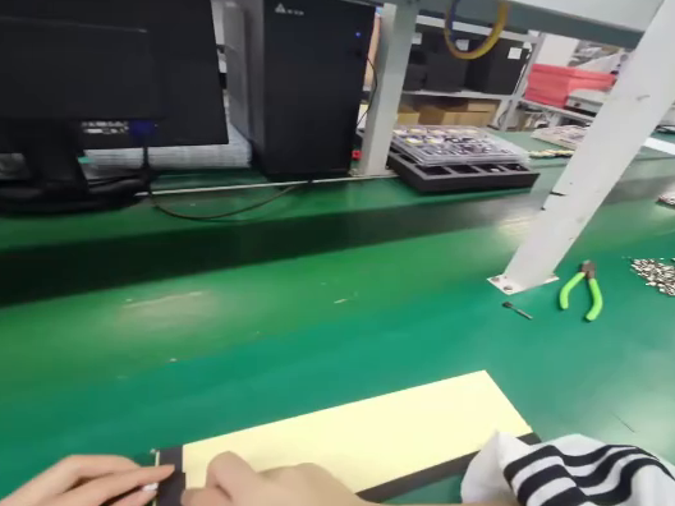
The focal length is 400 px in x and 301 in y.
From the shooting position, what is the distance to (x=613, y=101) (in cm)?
31.1

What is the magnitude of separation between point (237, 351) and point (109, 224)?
33.3 centimetres

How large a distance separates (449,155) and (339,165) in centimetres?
23.6

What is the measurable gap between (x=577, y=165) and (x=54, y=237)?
0.61m

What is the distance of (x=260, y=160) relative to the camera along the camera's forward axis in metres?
0.70

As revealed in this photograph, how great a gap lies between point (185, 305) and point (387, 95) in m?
0.51

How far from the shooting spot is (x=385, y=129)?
2.213 ft

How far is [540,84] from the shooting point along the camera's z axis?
190.9 cm

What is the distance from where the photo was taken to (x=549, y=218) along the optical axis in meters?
0.40

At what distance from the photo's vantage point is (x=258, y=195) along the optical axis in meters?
0.65

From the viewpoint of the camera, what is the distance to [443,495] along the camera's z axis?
0.882 feet

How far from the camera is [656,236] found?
24.34 inches

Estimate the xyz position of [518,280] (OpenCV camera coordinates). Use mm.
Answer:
(227, 45, 469)

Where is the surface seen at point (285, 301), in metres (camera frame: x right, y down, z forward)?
(-0.054, 0.069, 0.446)

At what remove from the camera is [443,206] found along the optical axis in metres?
0.66

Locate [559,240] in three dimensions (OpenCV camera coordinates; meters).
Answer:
(0.251, -0.019, 0.415)

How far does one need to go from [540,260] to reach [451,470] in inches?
11.87
